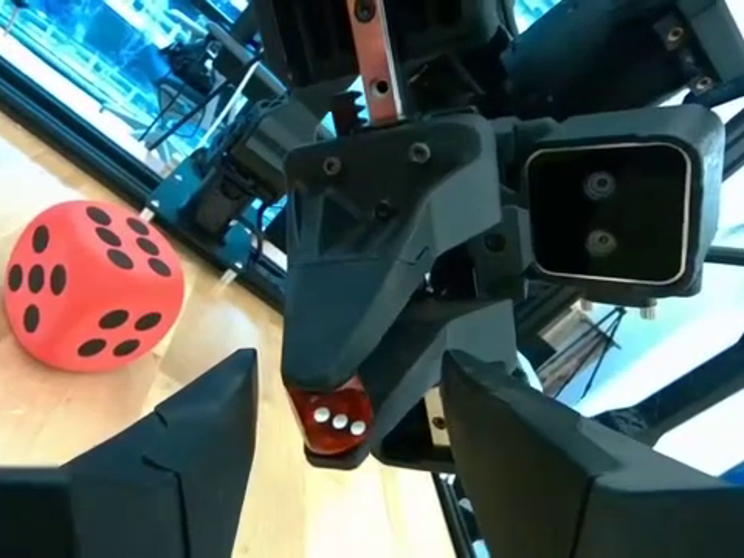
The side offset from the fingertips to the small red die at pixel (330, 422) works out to 0.3 cm to the left.
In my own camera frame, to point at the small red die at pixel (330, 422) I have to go down.
